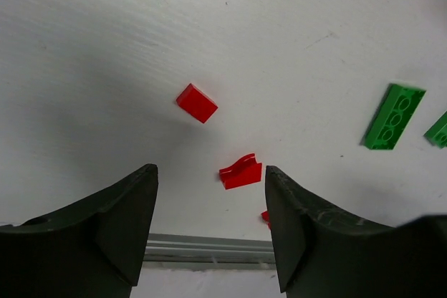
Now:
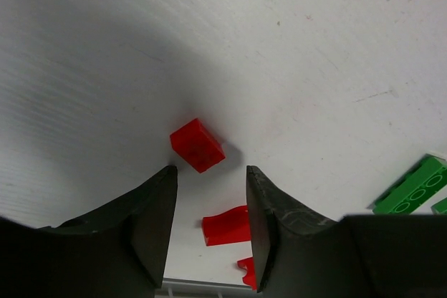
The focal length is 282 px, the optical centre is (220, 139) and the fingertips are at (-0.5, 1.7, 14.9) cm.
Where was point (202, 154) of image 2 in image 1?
[201, 108]
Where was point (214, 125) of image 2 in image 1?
[204, 86]
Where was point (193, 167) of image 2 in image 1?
[197, 119]
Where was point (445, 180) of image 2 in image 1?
[414, 102]
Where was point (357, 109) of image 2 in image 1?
[309, 54]
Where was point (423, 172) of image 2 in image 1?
[391, 99]
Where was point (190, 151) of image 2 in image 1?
[192, 108]
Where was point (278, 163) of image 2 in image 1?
[263, 111]
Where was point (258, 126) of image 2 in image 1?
[236, 81]
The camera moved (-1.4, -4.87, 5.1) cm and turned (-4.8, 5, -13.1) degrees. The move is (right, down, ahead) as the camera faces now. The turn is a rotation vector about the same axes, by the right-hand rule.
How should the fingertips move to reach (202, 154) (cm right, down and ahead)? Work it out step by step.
Same point in image 1: (201, 108)
Lens distortion: small
With the camera's turn undone = (201, 108) rotated by (4.8, -5, 13.1) degrees = (186, 77)
Disparity in y = 77 - 154 = -77 px
Pixels from centre = 77 - 139 = -62 px
Depth = (focal length * move down - pixels from centre * move ahead) / disparity = (282 * (-4.87) - (-62) * 5.1) / (-77) = (-1373.34 - (-316.2)) / (-77) = -1057.14 / (-77) = 13.7 cm
Right of the camera = (x - centre x) * depth / focal length = (202 - 220) * 13.7 / 282 = -0.9 cm
Down from the camera = (y - centre y) * depth / focal length = (154 - 139) * 13.7 / 282 = 0.7 cm
From the fingertips = (right, down, depth) - fingertips = (-0.9, 0.7, 13.7) - (-0.5, 1.7, 14.9) = (-0.4, -1.0, -1.2) cm
Is that point where the fingertips would close? maybe
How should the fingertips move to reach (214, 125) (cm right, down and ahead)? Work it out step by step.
Same point in image 1: (204, 86)
Lens distortion: small
With the camera's turn undone = (204, 86) rotated by (4.8, -5, 13.1) degrees = (194, 56)
Disparity in y = 56 - 125 = -69 px
Pixels from centre = 56 - 139 = -83 px
Depth = (focal length * move down - pixels from centre * move ahead) / disparity = (282 * (-4.87) - (-83) * 5.1) / (-69) = (-1373.34 - (-423.3)) / (-69) = -950.04 / (-69) = 13.8 cm
Right of the camera = (x - centre x) * depth / focal length = (214 - 220) * 13.8 / 282 = -0.3 cm
Down from the camera = (y - centre y) * depth / focal length = (125 - 139) * 13.8 / 282 = -0.7 cm
From the fingertips = (right, down, depth) - fingertips = (-0.3, -0.7, 13.8) - (-0.5, 1.7, 14.9) = (0.2, -2.4, -1.1) cm
Is that point where the fingertips would close? no
